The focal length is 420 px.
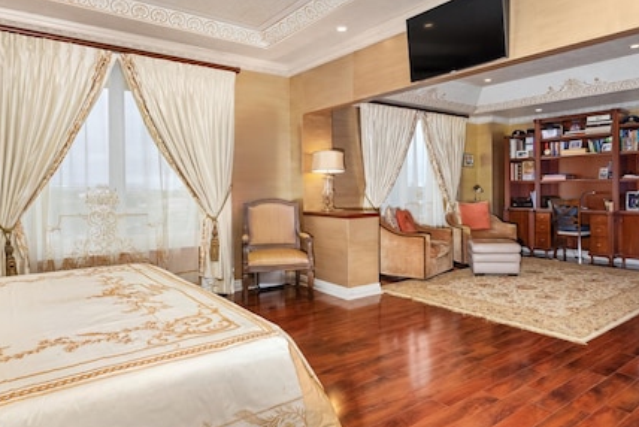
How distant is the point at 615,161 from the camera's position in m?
6.08

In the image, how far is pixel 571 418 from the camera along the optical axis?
2.23 meters

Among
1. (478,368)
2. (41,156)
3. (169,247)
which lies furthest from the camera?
(169,247)

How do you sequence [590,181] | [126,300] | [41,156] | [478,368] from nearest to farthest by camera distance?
[126,300]
[478,368]
[41,156]
[590,181]

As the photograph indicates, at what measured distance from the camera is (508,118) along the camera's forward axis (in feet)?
25.9

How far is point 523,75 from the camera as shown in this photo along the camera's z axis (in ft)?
20.8

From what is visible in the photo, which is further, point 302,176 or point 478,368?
point 302,176

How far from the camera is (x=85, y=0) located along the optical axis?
3726 mm

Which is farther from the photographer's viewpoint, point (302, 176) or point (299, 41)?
point (302, 176)

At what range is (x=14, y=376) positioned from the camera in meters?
1.36

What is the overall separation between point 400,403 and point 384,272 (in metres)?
3.44

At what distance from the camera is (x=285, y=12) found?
4084mm

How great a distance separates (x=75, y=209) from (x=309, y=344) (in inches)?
100

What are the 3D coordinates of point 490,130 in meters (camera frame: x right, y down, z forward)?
(3.28, -1.59, 7.77)

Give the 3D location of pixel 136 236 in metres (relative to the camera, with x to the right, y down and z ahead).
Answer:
(-1.83, 0.22, 4.48)

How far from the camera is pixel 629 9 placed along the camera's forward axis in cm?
233

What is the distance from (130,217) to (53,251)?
27.6 inches

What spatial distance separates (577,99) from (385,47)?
12.7 feet

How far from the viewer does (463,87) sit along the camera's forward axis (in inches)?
276

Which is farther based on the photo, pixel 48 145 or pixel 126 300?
pixel 48 145

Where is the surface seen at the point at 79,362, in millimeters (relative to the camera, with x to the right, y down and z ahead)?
(-754, 468, 1438)

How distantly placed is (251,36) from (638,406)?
4553 mm

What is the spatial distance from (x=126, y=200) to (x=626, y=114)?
710cm
